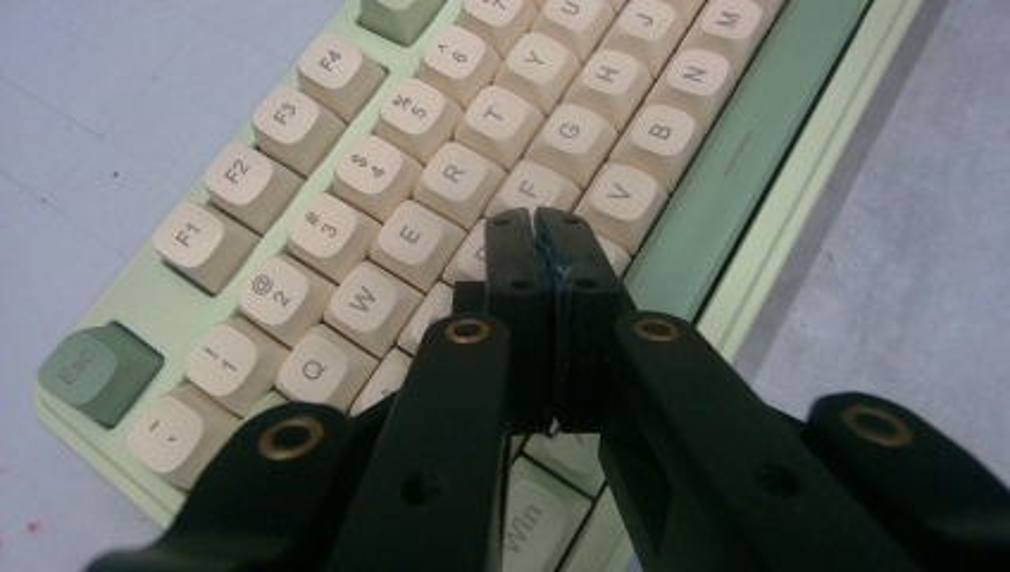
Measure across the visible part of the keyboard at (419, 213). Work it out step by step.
Physical span ≈ 20.9 cm
Edge pixels: (89, 310), (876, 81)
Span in the image = √((876 − 89)² + (310 − 81)²) = 820 px
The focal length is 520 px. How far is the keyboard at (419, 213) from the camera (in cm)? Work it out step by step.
Distance from the camera = focal length × physical span ÷ span in the image = 520 × 20.9 ÷ 820 = 13.3 cm
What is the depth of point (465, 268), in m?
0.118
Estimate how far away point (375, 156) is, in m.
0.127
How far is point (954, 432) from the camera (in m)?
0.119
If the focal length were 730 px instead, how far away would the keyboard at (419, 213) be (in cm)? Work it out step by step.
Distance from the camera = focal length × physical span ÷ span in the image = 730 × 20.9 ÷ 820 = 18.6 cm
